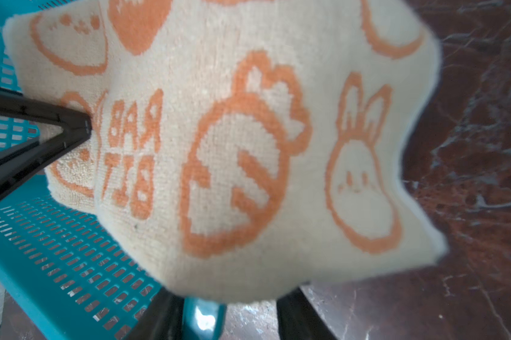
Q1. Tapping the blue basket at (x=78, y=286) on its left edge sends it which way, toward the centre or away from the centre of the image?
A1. Toward the centre

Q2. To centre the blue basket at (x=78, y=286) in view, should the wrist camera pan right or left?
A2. Left

